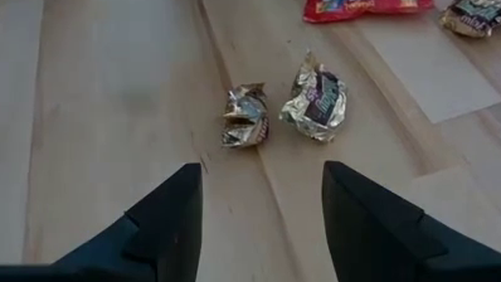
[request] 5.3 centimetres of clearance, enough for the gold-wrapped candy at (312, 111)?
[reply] Yes
